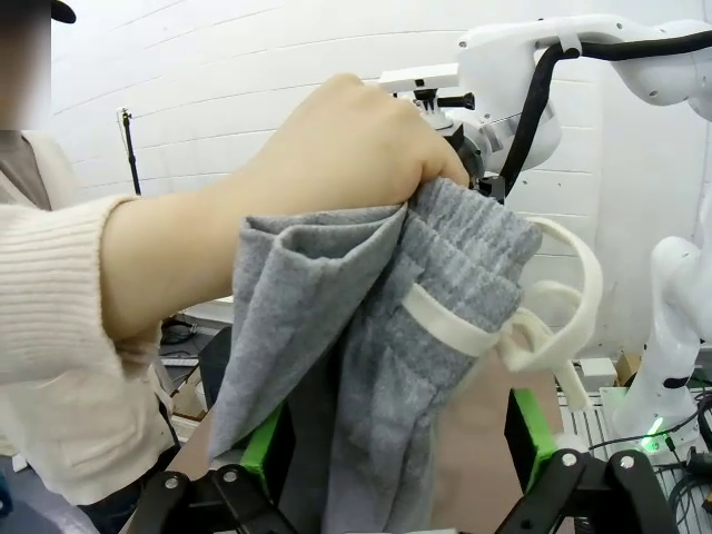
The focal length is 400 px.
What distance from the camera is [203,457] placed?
1.787 ft

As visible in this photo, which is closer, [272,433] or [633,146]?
[272,433]

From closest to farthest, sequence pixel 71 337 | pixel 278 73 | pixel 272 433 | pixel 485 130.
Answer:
1. pixel 272 433
2. pixel 71 337
3. pixel 485 130
4. pixel 278 73

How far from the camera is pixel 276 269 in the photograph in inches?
3.88

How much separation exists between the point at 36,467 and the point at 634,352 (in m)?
2.232

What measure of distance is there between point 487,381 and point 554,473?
2.073 feet

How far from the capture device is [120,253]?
0.145 metres

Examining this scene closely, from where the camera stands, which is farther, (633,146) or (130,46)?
(130,46)

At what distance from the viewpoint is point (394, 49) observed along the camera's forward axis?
144.9cm

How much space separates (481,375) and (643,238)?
1311 mm

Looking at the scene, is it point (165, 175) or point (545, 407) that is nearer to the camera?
point (545, 407)

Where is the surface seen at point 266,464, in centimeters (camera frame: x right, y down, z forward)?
(-2.5, 5.4, 10.2)

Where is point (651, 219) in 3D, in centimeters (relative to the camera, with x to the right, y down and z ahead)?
(127.7, -22.4, 137.9)

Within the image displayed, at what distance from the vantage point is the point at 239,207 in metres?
0.154

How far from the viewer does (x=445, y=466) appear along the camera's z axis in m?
0.511

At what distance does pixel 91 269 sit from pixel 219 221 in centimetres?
5.9

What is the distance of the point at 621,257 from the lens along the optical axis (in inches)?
58.30

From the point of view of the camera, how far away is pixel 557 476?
8.0 centimetres

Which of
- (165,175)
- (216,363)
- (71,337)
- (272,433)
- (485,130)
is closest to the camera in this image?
(272,433)

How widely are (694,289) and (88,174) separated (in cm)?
285.3

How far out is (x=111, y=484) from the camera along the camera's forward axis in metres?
0.499

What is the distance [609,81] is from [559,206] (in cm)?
57.0

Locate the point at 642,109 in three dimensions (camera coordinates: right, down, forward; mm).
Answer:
(1160, -653, 1220)
